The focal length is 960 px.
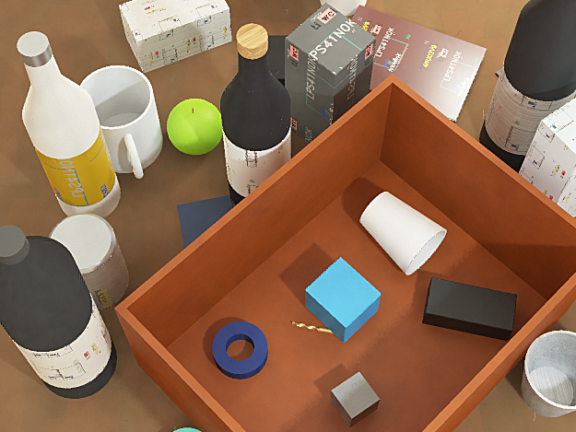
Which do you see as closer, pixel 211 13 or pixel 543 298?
pixel 543 298

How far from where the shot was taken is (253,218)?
102.2cm

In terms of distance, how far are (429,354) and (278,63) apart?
1.375 ft

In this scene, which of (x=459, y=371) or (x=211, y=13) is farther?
(x=211, y=13)

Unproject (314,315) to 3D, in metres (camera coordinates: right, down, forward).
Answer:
(0.031, 0.115, 1.101)

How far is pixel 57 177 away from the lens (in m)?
1.074

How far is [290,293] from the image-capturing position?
1120 mm

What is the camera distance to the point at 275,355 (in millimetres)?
1085

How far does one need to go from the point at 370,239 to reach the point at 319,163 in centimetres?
14.5

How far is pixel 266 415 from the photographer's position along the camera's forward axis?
1.052 metres

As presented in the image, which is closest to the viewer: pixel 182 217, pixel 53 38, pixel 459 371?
pixel 459 371

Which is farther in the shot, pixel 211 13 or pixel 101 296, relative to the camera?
pixel 211 13

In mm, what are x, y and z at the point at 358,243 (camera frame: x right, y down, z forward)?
(85, 33, 1150)

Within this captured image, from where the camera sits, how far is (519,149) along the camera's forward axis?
3.790ft

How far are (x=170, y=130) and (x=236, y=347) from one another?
0.927ft

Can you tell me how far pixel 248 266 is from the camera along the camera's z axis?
1109 millimetres

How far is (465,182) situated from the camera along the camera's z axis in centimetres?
107.9

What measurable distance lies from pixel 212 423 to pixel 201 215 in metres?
0.307

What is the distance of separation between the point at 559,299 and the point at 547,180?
16.3cm

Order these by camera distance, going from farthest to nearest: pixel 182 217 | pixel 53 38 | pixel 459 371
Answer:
pixel 53 38, pixel 182 217, pixel 459 371

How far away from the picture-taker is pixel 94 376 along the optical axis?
1.029 m

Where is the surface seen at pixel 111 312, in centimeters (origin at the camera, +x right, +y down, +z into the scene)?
(-20.5, 11.3, 111.1)

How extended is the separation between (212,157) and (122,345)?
0.268 meters
